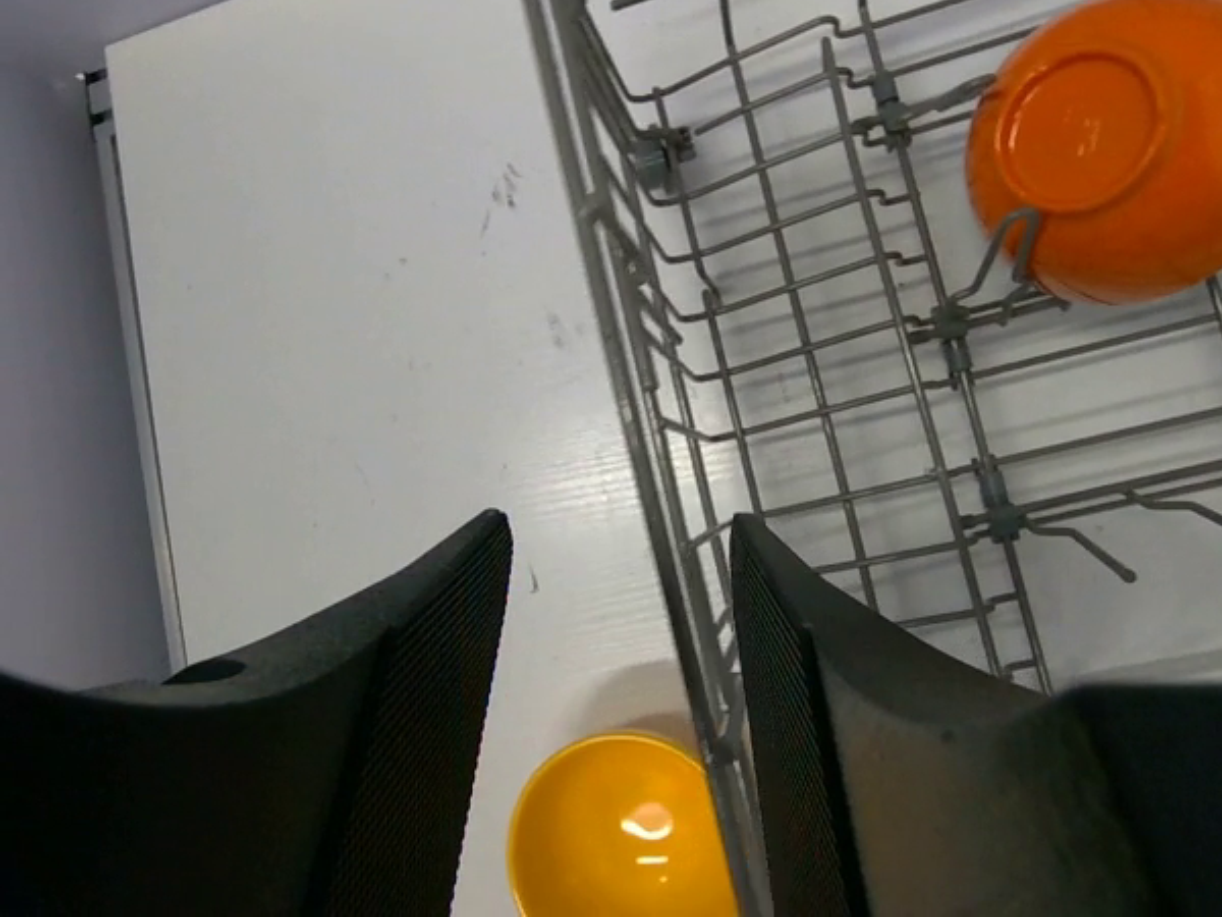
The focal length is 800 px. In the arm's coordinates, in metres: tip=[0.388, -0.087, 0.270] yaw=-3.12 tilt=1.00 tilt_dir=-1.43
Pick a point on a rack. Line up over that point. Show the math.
Rack: pixel (836, 365)
Where the gripper would land: (638, 527)
Gap right in the image ≈ 0.051 m
Gap up in the image ≈ 0.076 m
Image right, in the arm's axes = (cos(yaw), sin(yaw)) = (cos(-3.12), sin(-3.12)) = (-1.000, -0.022)
Image up, in the arm's axes = (-sin(yaw), cos(yaw)) = (0.022, -1.000)
Move = gap right × image right + gap up × image up = 0.051 × (-1.000, -0.022) + 0.076 × (0.022, -1.000) = (-0.049, -0.077) m
Goal = tip + move = (0.388, -0.087) + (-0.049, -0.077) = (0.339, -0.164) m
Distance to move = √((-0.049)² + (-0.077)²) = 0.091 m
Lined up already (within 0.02 m)? 0.091 ≥ 0.02, so no
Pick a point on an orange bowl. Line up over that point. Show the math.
Orange bowl: pixel (1143, 121)
Where the gripper would land: (638, 527)
Gap right in the image ≈ 0.145 m
Gap up in the image ≈ 0.132 m
Image right, in the arm's axes = (cos(yaw), sin(yaw)) = (cos(-3.12), sin(-3.12)) = (-1.000, -0.022)
Image up, in the arm's axes = (-sin(yaw), cos(yaw)) = (0.022, -1.000)
Move = gap right × image right + gap up × image up = 0.145 × (-1.000, -0.022) + 0.132 × (0.022, -1.000) = (-0.142, -0.135) m
Goal = tip + move = (0.388, -0.087) + (-0.142, -0.135) = (0.246, -0.222) m
Distance to move = √((-0.142)² + (-0.135)²) = 0.196 m
Lined up already (within 0.02 m)? 0.196 ≥ 0.02, so no
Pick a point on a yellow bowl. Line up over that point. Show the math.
Yellow bowl: pixel (614, 836)
Where the gripper would land: (638, 527)
Gap right in the image ≈ -0.057 m
Gap up in the image ≈ -0.152 m
Image right, in the arm's axes = (cos(yaw), sin(yaw)) = (cos(-3.12), sin(-3.12)) = (-1.000, -0.022)
Image up, in the arm's axes = (-sin(yaw), cos(yaw)) = (0.022, -1.000)
Move = gap right × image right + gap up × image up = -0.057 × (-1.000, -0.022) + (-0.152) × (0.022, -1.000) = (0.054, 0.153) m
Goal = tip + move = (0.388, -0.087) + (0.054, 0.153) = (0.442, 0.066) m
Distance to move = √(0.054² + 0.153²) = 0.162 m
Lined up already (within 0.02 m)? 0.162 ≥ 0.02, so no
